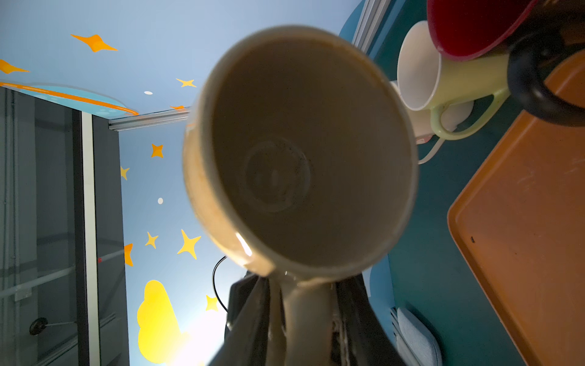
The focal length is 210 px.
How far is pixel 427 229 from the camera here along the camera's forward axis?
41.4 cm

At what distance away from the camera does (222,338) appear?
28.34 inches

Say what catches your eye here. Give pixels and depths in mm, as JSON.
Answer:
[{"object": "red mug", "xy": [468, 25], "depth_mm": 167}, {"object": "pale green mug", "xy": [449, 72], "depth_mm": 186}]

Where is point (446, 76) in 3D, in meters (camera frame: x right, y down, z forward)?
(0.139, -0.077, 0.188)

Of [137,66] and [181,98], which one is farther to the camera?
[181,98]

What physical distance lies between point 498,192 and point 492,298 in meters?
0.134

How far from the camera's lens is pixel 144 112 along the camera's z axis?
741 mm

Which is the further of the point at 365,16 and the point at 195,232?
the point at 195,232

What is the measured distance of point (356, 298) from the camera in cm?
7.5

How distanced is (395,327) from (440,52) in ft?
2.579

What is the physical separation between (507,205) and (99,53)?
75.1cm

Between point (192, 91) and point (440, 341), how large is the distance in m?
0.862

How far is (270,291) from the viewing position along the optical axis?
7.9cm

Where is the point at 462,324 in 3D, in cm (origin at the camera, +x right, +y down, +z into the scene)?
(28.4, 24.9, 34.8)

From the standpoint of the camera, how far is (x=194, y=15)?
38.7 centimetres

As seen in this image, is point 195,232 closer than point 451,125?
No

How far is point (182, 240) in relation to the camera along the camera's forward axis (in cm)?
74.9

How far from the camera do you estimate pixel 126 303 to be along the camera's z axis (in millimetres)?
744
